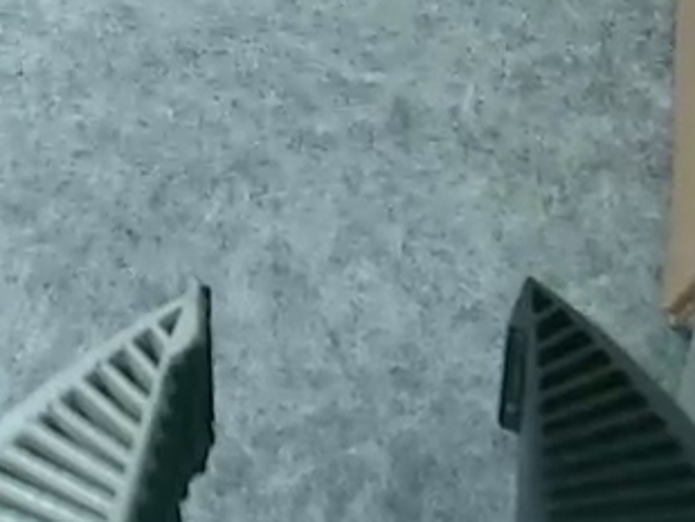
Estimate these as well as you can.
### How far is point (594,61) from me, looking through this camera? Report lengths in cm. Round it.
25 cm

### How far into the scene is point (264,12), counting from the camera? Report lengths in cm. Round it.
25 cm

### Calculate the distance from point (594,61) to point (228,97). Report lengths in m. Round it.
0.09 m

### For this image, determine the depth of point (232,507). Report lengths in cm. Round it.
20 cm

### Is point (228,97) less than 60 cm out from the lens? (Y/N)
Y

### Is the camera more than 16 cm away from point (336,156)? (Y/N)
Y

